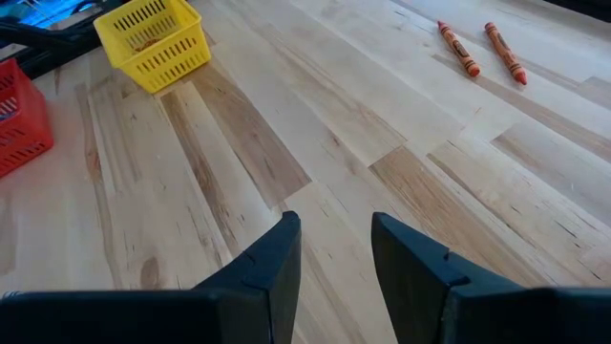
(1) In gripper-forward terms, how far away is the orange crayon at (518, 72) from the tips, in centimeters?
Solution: The forward distance from the fingertips along the gripper's pointing direction to the orange crayon at (518, 72) is 19.5 cm.
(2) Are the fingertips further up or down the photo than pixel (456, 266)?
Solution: The fingertips are further up in the photo.
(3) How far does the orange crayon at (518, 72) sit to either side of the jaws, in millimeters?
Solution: With respect to the gripper tips, the lateral displacement of the orange crayon at (518, 72) is 175 mm right.
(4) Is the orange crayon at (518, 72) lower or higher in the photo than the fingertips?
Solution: The orange crayon at (518, 72) is higher in the photo.
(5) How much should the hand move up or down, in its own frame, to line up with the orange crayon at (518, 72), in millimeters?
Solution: The up/down offset of the orange crayon at (518, 72) from the tool axis, in the gripper's frame, is 43 mm up.
